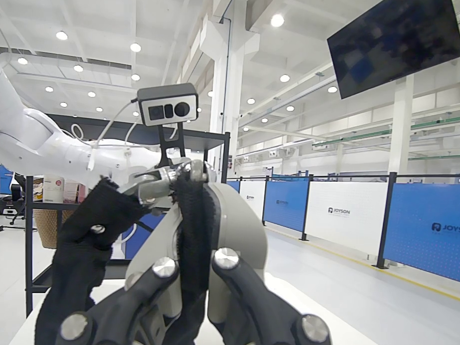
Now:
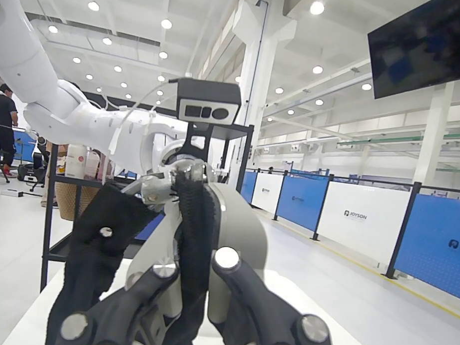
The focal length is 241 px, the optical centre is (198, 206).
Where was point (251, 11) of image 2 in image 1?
[216, 29]
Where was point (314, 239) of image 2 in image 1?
[303, 239]
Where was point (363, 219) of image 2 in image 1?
[347, 214]
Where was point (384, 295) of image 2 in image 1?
[379, 286]
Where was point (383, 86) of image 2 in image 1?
[348, 86]
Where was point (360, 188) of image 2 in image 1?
[340, 184]
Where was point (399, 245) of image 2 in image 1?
[385, 235]
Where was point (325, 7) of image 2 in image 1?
[284, 19]
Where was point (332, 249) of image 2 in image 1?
[322, 247]
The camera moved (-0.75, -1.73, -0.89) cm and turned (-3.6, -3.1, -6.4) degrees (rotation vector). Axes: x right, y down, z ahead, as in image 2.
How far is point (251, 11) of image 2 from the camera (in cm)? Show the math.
In image 1: (216, 29)
Lens distortion: too large to triangulate
Depth ≈ 284.9 cm
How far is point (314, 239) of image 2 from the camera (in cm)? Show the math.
In image 1: (303, 239)
Lens distortion: small
Without the rotation = (303, 239) rotated by (3.6, 3.1, 6.4) degrees = (314, 237)
Shift in y = 237 − 239 = -2 px, too small to triangulate
Depth ≈ 375.4 cm
